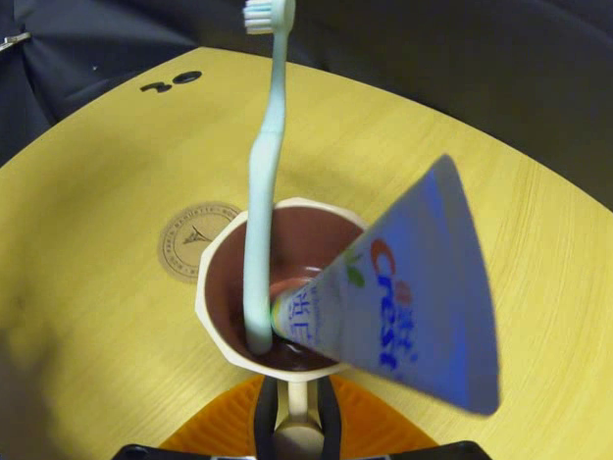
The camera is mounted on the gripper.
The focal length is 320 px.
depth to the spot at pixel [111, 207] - 302 mm
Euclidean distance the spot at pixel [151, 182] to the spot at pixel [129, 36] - 575 mm
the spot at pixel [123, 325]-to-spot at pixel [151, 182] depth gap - 100 mm
